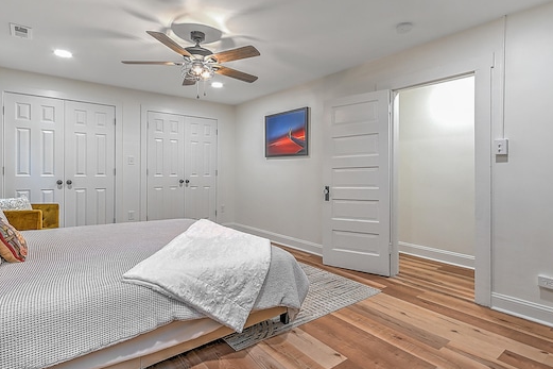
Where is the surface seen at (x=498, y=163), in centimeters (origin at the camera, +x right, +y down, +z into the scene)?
(184, -18, 247)

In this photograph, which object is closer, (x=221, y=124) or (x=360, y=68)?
(x=360, y=68)

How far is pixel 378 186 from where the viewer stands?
3293 mm

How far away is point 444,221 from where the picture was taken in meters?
3.85

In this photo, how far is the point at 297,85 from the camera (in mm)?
4372

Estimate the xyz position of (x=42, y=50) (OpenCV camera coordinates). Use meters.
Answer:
(-2.45, -1.41, 3.09)

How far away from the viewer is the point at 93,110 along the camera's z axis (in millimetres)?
4277

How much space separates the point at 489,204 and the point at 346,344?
5.50 ft

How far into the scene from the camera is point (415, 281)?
320 centimetres

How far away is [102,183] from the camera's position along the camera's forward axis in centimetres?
437

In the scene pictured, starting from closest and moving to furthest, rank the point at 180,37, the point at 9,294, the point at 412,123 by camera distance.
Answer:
the point at 9,294, the point at 180,37, the point at 412,123

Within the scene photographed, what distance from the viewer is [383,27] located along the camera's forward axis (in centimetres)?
256

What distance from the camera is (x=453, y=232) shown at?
12.4 ft

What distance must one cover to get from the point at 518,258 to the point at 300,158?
2.73 m

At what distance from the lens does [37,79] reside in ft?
12.7

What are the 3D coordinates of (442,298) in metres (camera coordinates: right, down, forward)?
(1.51, 1.03, 2.77)

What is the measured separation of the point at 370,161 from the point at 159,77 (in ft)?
9.65

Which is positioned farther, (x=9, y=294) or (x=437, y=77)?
(x=437, y=77)

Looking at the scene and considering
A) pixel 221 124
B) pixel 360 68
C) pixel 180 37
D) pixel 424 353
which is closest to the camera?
pixel 424 353

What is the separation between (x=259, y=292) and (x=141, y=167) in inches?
139

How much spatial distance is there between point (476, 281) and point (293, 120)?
2962 mm

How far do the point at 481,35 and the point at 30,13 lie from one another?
373 centimetres

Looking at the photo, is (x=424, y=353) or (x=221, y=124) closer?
(x=424, y=353)
